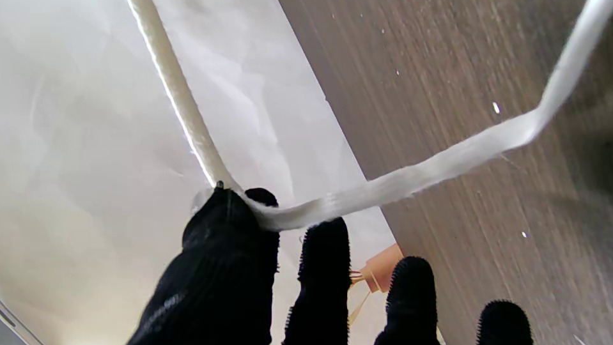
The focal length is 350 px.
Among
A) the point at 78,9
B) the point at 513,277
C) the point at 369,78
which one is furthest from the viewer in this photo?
the point at 78,9

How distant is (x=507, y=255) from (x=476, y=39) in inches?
4.88

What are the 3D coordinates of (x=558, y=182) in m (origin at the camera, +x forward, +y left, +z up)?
(0.127, -0.092, -0.004)

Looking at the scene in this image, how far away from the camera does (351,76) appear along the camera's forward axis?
31.3 cm

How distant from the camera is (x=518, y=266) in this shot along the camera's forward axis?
187mm

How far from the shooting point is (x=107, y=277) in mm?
473

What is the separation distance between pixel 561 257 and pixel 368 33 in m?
0.167

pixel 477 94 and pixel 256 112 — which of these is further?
pixel 256 112

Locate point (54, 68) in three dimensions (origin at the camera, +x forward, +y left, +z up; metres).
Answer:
(0.443, 0.316, 0.130)

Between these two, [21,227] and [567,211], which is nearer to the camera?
[567,211]

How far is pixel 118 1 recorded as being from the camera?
1.434 feet

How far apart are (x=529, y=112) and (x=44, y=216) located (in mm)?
557

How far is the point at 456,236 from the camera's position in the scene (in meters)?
0.262

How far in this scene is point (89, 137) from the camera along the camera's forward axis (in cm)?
45.8

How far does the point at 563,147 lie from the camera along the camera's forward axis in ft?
0.384

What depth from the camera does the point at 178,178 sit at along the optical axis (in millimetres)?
475

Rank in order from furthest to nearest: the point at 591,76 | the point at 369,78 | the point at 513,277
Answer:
the point at 369,78, the point at 513,277, the point at 591,76

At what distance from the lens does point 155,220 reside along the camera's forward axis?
18.66 inches

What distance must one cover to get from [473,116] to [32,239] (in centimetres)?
55.6

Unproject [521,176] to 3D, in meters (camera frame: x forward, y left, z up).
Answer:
(0.147, -0.090, -0.002)

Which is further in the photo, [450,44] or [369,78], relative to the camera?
[369,78]

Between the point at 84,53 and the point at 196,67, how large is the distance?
0.138 m

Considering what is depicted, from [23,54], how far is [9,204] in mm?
195
